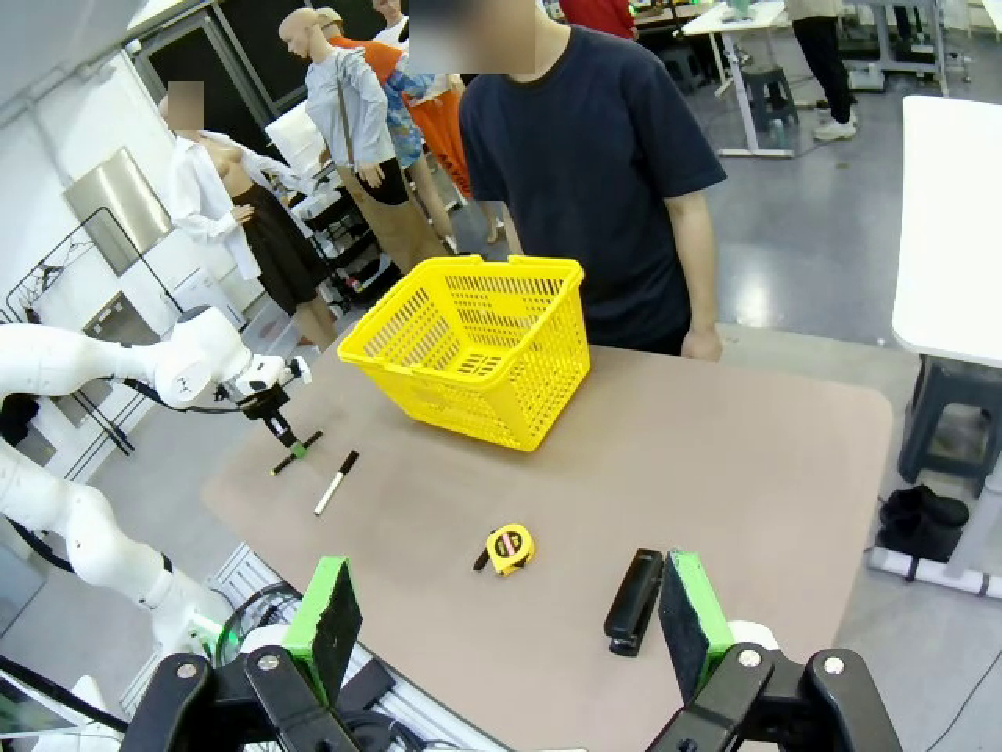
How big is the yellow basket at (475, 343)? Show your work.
Real size ≈ 39.0 cm
Edge pixels: (338, 354), (587, 354)
Size in the image = 587 − 338 = 249 px
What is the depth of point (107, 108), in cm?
299.9
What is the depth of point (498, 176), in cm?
100.9
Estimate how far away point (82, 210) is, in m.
3.071
